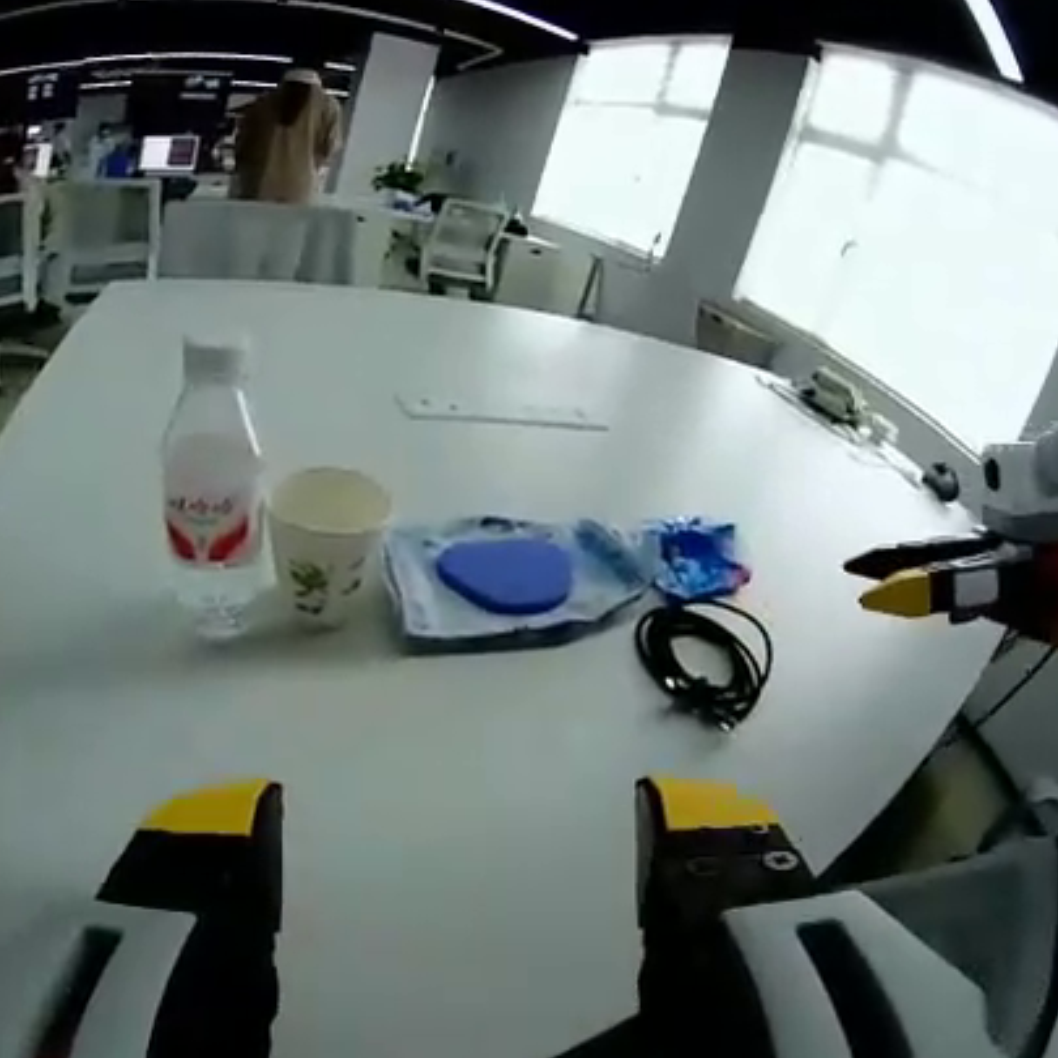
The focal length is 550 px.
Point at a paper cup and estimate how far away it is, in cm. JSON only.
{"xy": [325, 542], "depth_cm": 28.6}
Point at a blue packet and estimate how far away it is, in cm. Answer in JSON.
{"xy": [690, 549], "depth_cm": 48.8}
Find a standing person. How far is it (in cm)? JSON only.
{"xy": [293, 129], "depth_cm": 198.8}
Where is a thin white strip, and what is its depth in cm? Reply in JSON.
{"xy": [500, 406], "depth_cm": 68.7}
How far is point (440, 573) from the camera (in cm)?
39.1
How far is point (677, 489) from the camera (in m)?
0.631
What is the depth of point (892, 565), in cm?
29.9
